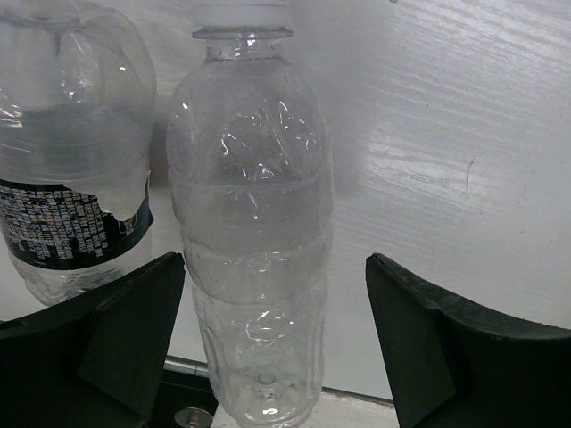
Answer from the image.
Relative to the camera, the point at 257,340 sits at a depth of 15 centimeters.
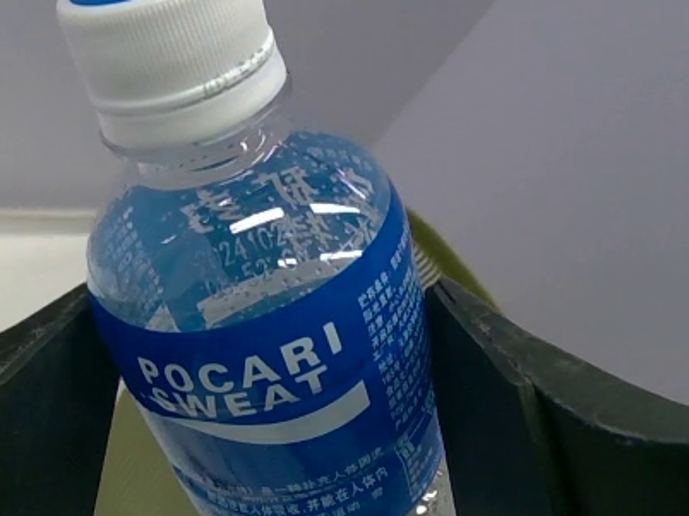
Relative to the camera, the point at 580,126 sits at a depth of 64 centimeters.
